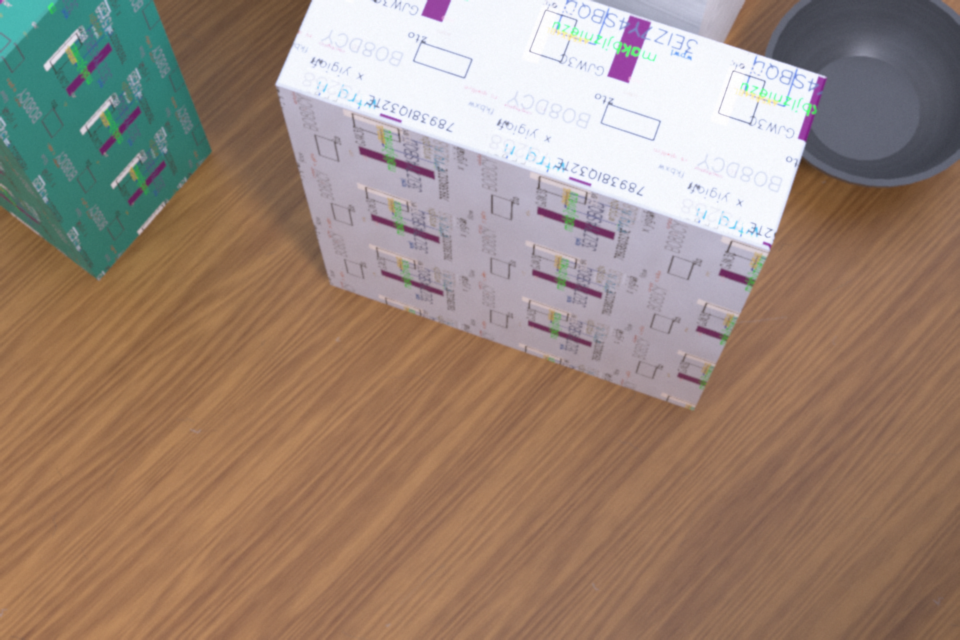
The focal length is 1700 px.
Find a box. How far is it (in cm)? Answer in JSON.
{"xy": [546, 174], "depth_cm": 51.8}
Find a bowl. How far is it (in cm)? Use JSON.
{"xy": [877, 86], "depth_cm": 73.7}
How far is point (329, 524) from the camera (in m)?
0.685
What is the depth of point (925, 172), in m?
0.696
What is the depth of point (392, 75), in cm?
52.7
